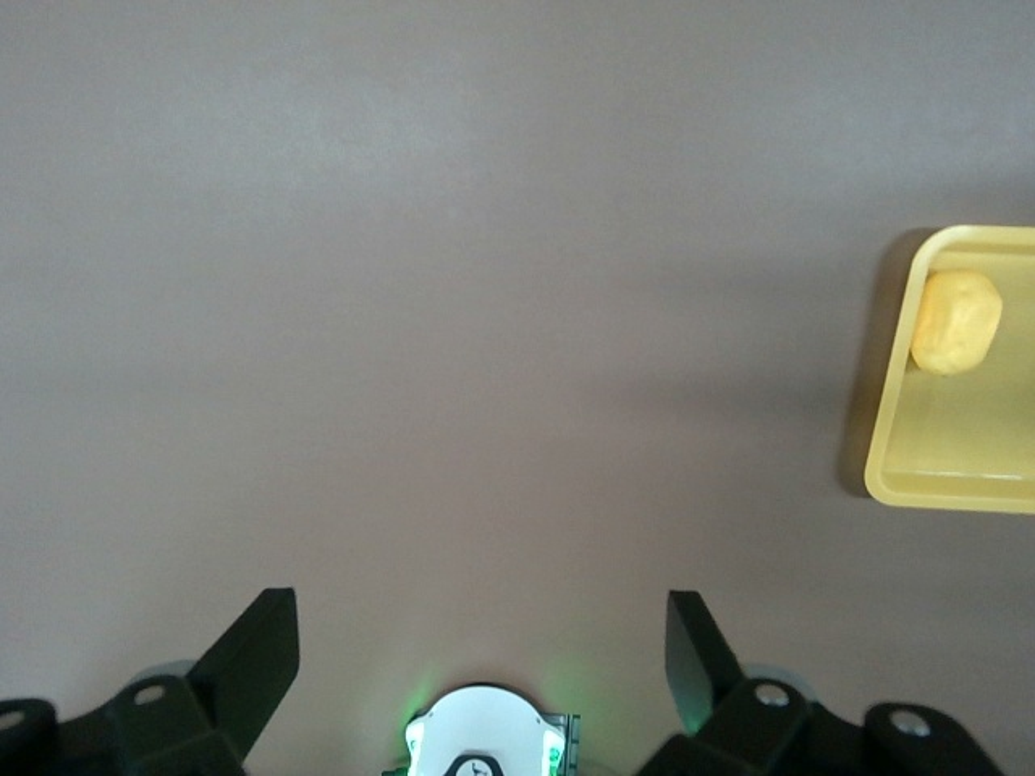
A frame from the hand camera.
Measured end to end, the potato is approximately 9.0 cm.
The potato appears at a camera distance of 52.4 cm.
